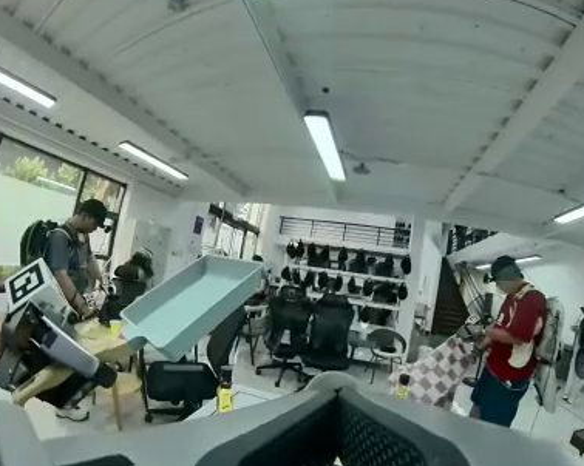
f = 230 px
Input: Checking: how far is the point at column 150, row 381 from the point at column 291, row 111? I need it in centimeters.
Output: 261.4 centimeters
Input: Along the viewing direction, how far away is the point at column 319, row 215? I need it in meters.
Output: 5.952 meters
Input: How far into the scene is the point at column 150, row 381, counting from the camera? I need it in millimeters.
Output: 1275 millimeters
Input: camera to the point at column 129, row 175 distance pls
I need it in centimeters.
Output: 434.7 centimeters
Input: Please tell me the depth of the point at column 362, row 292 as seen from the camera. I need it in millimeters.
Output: 3272 millimeters
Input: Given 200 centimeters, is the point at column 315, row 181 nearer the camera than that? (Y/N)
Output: N
